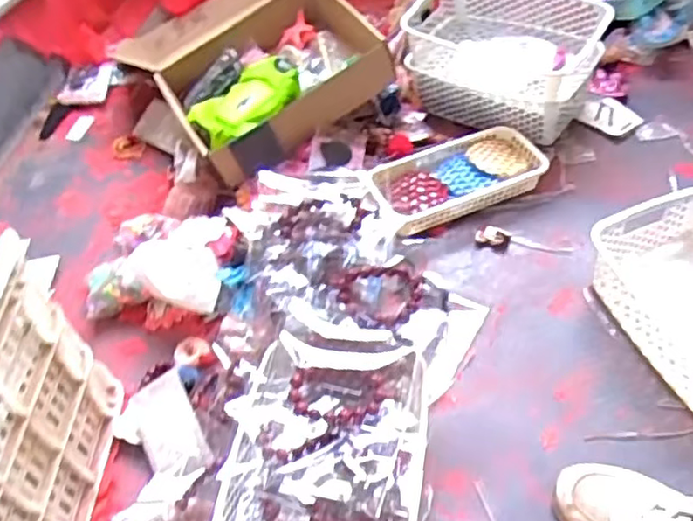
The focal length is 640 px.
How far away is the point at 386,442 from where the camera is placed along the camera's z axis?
646 mm

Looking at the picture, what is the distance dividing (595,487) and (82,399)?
57.6cm

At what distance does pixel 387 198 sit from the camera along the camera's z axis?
38.20 inches

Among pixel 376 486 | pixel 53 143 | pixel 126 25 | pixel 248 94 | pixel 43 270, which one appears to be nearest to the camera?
pixel 376 486

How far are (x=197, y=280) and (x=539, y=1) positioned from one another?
732mm

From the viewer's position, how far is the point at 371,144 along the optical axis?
1.035 m

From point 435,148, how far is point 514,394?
0.433m

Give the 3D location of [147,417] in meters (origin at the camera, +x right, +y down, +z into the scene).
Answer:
(-0.236, 0.186, 0.762)

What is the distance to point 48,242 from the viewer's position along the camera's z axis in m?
1.056

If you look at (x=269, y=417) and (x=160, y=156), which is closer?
(x=269, y=417)

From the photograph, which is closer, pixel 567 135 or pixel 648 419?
pixel 648 419

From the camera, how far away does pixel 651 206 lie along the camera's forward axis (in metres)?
0.844

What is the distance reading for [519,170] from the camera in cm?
99.0

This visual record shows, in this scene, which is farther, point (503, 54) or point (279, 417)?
point (503, 54)

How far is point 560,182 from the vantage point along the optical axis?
1.017m

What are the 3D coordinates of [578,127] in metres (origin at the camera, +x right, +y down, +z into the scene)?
(0.397, -0.228, 1.096)

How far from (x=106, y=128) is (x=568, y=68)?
853 millimetres

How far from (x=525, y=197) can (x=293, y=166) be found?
0.369m

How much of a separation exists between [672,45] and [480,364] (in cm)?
76.5

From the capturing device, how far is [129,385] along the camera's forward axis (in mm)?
839

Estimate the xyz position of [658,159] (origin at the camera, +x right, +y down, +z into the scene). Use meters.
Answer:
(0.509, -0.164, 1.044)

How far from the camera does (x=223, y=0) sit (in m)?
1.363

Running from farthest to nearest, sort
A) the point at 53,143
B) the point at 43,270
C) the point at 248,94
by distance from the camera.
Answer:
the point at 53,143 → the point at 248,94 → the point at 43,270
